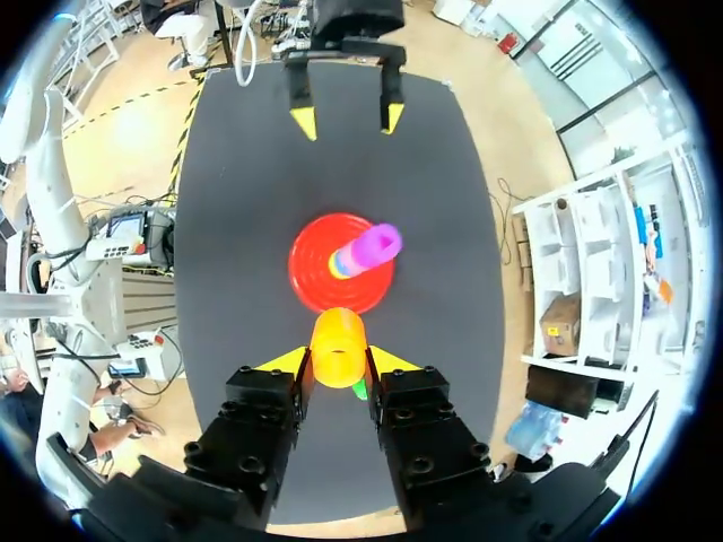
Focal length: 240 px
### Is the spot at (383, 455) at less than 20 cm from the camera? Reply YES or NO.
NO

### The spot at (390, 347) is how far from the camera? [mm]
approx. 410 mm

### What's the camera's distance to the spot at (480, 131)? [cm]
approx. 149.7 cm

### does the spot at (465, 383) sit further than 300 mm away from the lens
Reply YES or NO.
YES

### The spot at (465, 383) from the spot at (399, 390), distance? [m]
approx. 0.498 m

